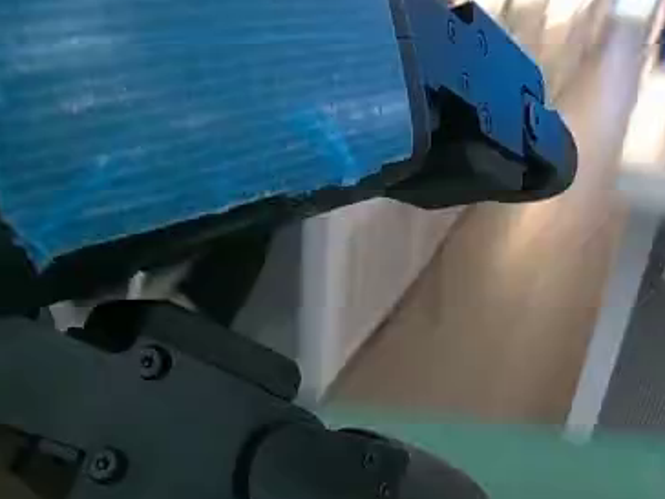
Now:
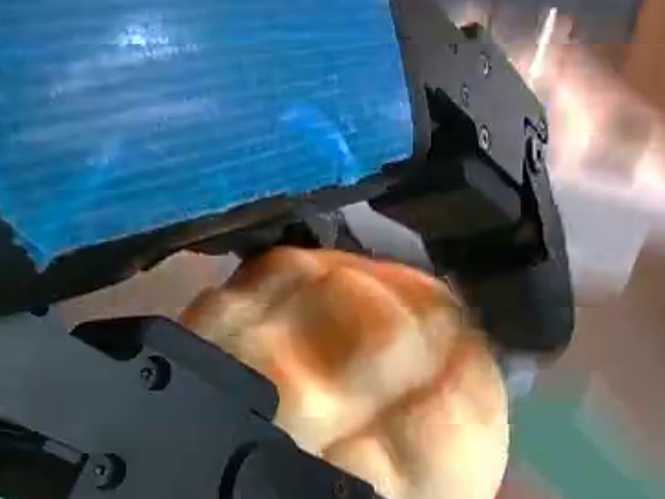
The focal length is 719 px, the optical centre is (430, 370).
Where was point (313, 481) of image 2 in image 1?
on the gripper
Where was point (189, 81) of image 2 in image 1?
on the gripper
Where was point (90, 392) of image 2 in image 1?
on the gripper
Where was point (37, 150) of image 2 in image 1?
on the gripper
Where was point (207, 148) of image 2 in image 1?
on the gripper
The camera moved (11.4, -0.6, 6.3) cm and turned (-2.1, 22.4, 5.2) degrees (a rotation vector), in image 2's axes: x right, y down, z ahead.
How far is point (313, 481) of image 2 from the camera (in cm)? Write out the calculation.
Match in image 1: it moves with the camera, so can't triangulate
Estimated depth ≈ 9.8 cm
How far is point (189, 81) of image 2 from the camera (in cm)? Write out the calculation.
Match in image 1: it moves with the camera, so can't triangulate
Estimated depth ≈ 6.1 cm
